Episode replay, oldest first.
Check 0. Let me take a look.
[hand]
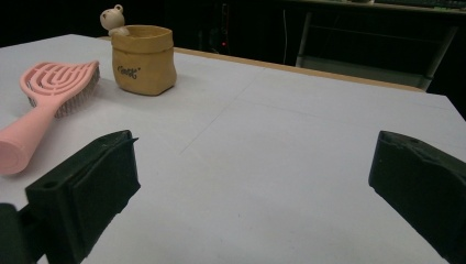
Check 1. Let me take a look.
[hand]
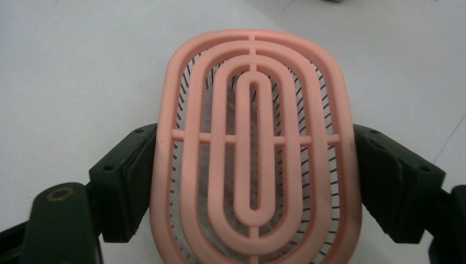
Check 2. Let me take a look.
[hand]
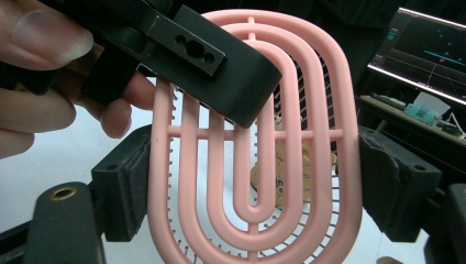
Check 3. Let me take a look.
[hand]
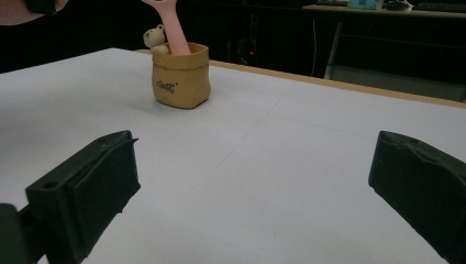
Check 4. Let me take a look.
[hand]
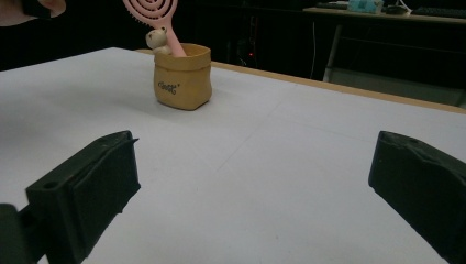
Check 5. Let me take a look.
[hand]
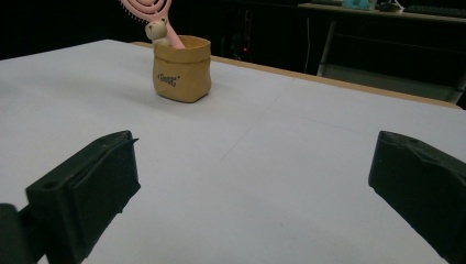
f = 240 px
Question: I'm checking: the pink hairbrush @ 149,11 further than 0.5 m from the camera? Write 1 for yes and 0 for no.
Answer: 0

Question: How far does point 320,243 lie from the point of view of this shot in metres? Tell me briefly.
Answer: The estimated depth of point 320,243 from the camera is 0.163 m.

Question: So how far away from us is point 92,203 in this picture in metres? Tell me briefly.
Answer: From the viewpoint of this photo, point 92,203 is 0.062 m away.

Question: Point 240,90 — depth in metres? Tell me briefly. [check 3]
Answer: From where the picture was taken, point 240,90 is about 0.397 m away.

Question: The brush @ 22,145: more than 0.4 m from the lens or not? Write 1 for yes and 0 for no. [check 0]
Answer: 0

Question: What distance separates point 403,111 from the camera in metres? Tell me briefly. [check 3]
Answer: The distance between the lens and point 403,111 is 0.331 m.

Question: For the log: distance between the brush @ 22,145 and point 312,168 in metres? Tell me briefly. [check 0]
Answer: Going straight from the brush @ 22,145 to point 312,168 covers 0.232 m.

